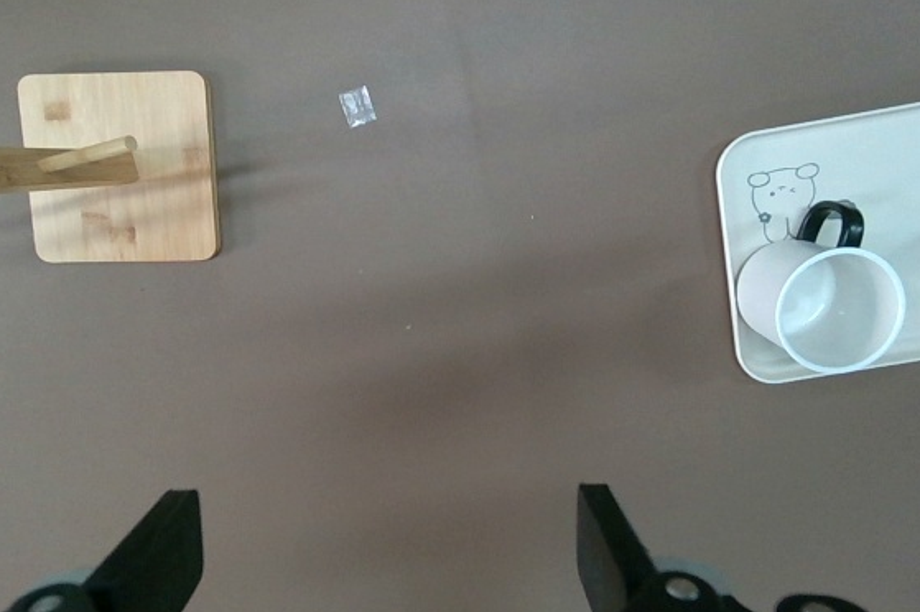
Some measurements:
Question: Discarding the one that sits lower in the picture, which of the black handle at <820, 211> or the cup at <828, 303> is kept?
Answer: the black handle

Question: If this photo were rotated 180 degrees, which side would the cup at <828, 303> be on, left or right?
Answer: left

